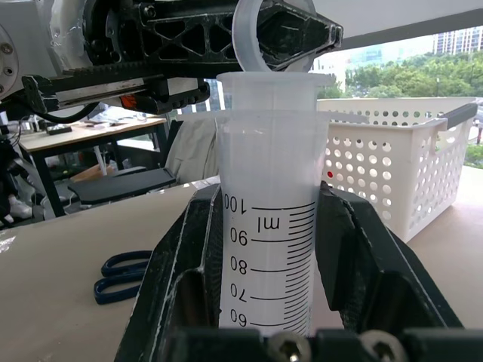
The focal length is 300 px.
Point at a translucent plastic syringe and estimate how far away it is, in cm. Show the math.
Pixel: (272, 135)
Opposite edges: (223, 204), (316, 204)
Apparent size = 316 - 223 = 93 px
Actual size ≈ 2.8 cm
Distance = focal length * actual size / apparent size = 300 * 2.8 / 93 = 9.0 cm
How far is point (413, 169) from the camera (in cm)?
26.1
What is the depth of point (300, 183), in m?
0.087
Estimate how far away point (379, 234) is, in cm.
6.7
